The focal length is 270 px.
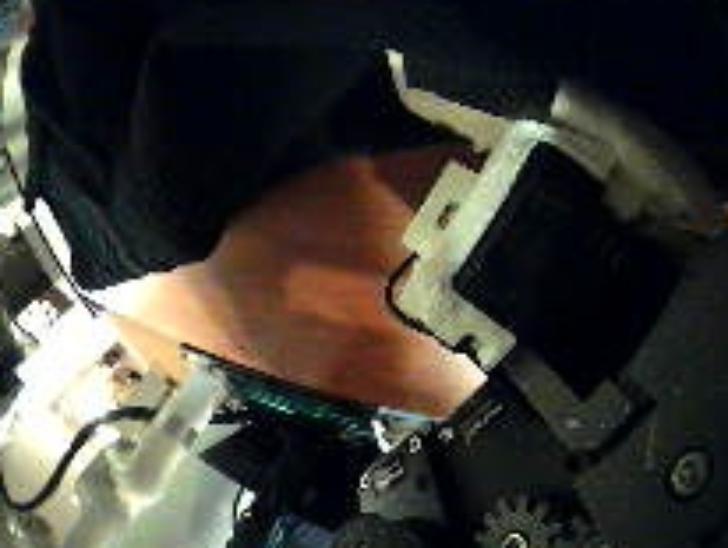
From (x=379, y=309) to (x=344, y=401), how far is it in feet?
0.880

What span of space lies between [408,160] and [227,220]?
11.2 cm

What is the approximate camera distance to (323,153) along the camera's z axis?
0.109 meters

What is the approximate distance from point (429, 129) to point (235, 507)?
3.426 ft

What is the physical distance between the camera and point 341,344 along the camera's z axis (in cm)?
18.4

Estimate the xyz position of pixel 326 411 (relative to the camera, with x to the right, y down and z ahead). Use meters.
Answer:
(-0.058, 0.229, 0.409)

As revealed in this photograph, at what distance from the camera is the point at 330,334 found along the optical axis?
0.591 ft

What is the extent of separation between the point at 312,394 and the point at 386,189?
0.369 meters

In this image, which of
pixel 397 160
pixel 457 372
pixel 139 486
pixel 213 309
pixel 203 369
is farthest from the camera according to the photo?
pixel 203 369

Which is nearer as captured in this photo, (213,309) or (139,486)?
(213,309)

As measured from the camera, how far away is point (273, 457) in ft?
1.585

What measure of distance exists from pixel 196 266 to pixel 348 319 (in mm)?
136

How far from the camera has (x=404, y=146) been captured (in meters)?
0.097

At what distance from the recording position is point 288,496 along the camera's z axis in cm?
36.8

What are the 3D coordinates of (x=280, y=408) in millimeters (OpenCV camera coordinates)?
(-163, 271, 484)

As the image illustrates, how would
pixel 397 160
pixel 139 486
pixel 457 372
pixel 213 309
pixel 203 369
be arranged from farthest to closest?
pixel 203 369 > pixel 139 486 > pixel 213 309 > pixel 457 372 > pixel 397 160

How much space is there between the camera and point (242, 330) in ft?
0.748

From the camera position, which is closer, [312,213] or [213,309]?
[312,213]

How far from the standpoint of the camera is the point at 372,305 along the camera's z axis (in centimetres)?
15.1

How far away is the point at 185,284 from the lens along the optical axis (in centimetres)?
22.0

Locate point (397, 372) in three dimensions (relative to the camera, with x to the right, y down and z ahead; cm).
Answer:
(2.5, 7.0, 18.2)
